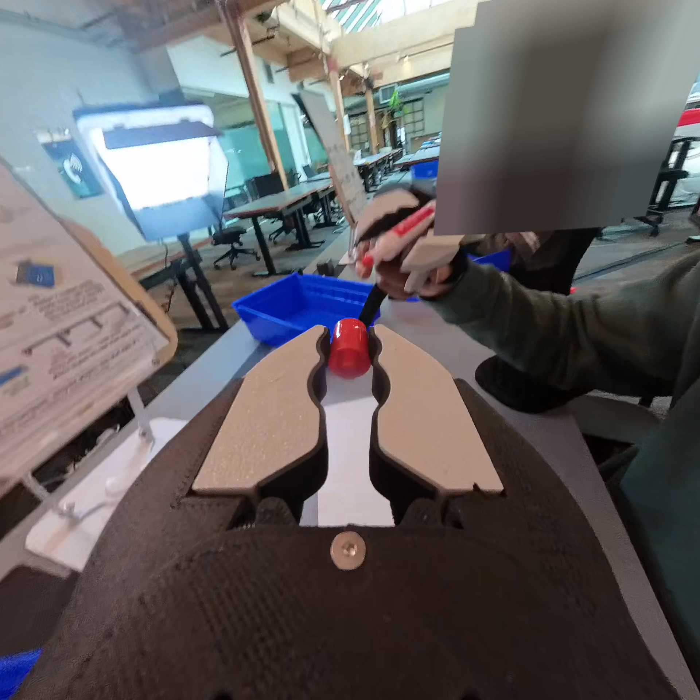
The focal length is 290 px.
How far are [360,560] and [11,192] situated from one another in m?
0.55

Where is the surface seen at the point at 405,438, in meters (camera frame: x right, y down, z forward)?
(0.014, 0.023, 0.075)

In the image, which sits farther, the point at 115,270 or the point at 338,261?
the point at 338,261

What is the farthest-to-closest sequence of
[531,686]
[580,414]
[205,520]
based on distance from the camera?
[580,414] → [205,520] → [531,686]

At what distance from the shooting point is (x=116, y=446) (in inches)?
20.41

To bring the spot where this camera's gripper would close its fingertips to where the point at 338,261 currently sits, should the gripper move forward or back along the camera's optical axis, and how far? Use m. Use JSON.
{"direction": "forward", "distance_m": 1.153}

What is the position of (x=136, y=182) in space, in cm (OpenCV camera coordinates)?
(-41.9, -32.9, 57.6)

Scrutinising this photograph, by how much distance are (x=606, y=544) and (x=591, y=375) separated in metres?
0.20

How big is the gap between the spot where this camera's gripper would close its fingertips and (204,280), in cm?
86.1

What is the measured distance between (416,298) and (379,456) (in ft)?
2.48

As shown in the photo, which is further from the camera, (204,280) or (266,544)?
(204,280)

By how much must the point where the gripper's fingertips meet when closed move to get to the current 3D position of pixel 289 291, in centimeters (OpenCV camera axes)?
(-17.0, -15.7, 68.3)

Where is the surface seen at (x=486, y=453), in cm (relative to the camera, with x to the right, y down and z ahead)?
(3.3, 2.5, 7.2)

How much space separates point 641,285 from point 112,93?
663.9cm

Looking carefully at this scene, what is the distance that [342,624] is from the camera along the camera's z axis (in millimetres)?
42

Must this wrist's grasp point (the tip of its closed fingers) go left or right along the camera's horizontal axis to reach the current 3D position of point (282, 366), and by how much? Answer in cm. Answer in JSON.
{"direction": "left", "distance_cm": 2.3}

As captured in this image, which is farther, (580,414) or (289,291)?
(289,291)

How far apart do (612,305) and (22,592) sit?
78.5cm

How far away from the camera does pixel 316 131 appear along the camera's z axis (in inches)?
39.18

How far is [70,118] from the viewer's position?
12.746 ft

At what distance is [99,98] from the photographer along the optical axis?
4178 millimetres

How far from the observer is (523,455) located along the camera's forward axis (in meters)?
0.07

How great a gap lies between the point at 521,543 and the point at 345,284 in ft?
2.27

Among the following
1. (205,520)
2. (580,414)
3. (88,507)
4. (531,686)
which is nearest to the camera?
(531,686)

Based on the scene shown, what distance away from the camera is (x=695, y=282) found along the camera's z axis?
0.29m

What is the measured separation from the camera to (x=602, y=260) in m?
2.42

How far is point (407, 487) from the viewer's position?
0.07 meters
